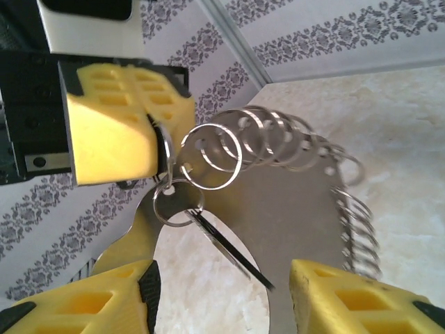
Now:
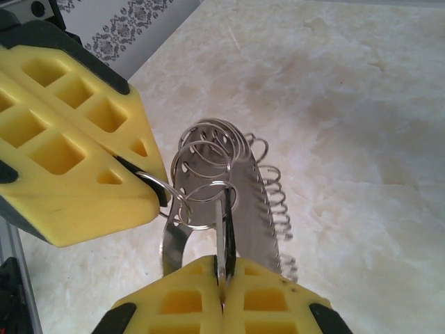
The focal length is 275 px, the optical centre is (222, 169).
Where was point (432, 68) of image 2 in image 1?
out of view
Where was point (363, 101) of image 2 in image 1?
[415, 153]
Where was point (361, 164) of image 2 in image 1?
[420, 216]
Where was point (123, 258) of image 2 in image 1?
[178, 318]
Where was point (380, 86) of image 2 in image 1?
[432, 138]
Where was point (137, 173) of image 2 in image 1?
moved
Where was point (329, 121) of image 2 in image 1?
[379, 176]
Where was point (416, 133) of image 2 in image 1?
out of view
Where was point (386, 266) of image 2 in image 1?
out of view
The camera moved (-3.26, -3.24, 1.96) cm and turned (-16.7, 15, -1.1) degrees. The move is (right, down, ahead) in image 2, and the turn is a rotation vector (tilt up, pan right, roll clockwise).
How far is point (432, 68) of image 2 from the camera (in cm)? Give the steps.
Match in image 1: out of view, so can't triangulate
Depth ≈ 32.8 cm
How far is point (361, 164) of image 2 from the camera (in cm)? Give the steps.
Match in image 1: (420, 216)
Lens distortion: small
Corrected for the turn = (420, 216) rotated by (16.7, -15, 1.1) degrees = (325, 137)
Shift in x = 325 - 361 = -36 px
Pixels from centre = 325 - 222 = 103 px
Depth = (focal length · move right - pixels from centre · move ahead) / shift = (275 · (-3.26) - 103 · 1.96) / (-36) = (-896.5 - 201.88) / (-36) = -1098.38 / (-36) = 30.5 cm
